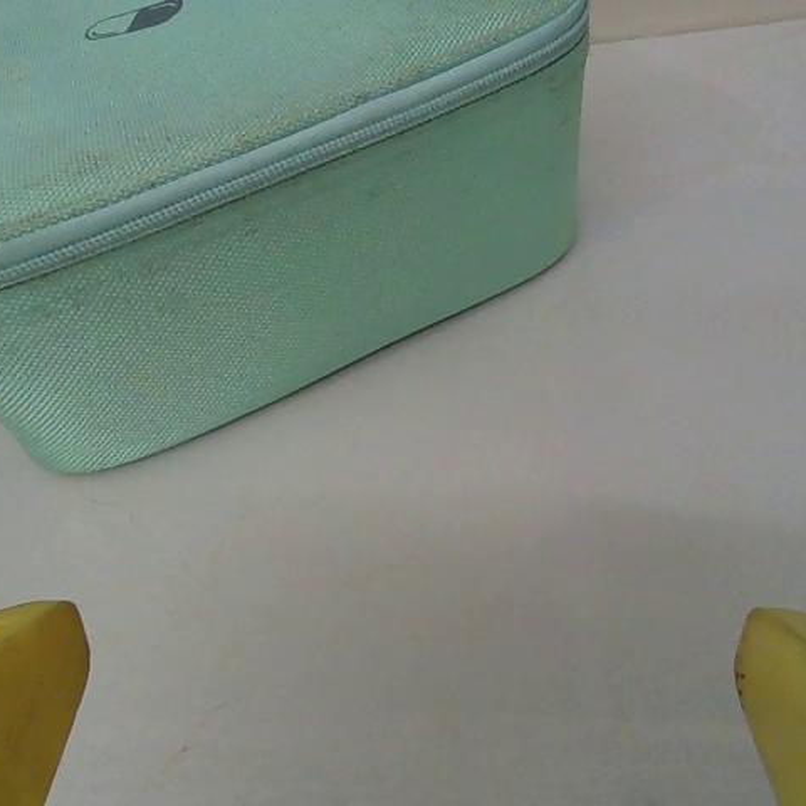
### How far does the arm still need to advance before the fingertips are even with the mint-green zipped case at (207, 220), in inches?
3.9 inches.

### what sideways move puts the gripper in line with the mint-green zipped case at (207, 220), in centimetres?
5.2 centimetres left.

